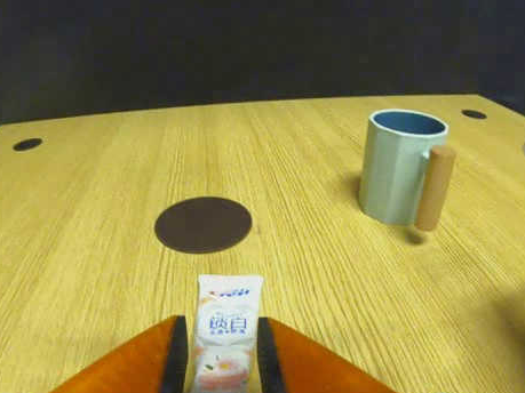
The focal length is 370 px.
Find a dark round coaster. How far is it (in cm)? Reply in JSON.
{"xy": [204, 224], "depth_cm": 35.4}
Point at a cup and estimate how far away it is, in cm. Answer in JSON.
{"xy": [407, 152], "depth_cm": 29.1}
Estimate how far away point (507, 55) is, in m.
0.694
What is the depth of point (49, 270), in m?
0.296
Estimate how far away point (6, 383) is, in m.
0.177
